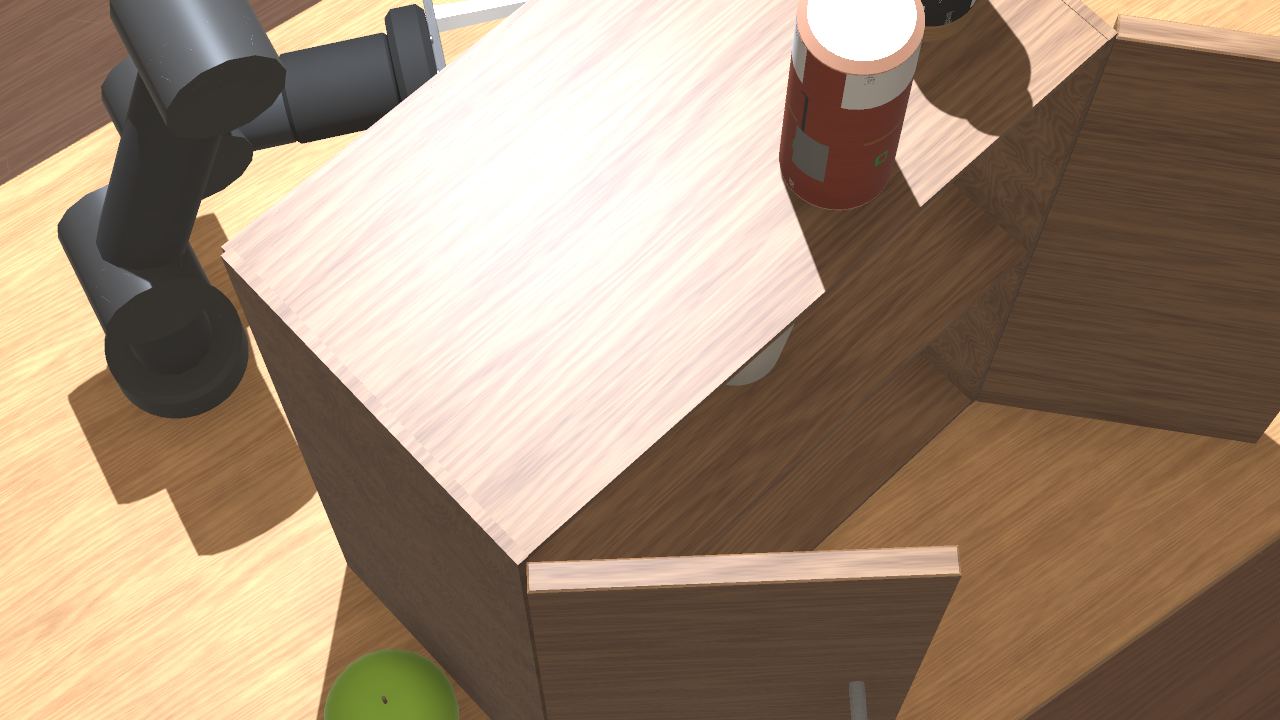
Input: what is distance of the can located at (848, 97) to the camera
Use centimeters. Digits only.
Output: 93.4
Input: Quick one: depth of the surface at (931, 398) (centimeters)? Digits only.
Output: 151.4
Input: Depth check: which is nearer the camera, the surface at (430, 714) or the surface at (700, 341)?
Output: surface at (700, 341)
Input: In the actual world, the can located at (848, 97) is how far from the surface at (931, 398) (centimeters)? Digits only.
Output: 60.5
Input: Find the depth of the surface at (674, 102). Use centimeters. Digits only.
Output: 105.8
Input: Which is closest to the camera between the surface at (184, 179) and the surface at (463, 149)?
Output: surface at (463, 149)
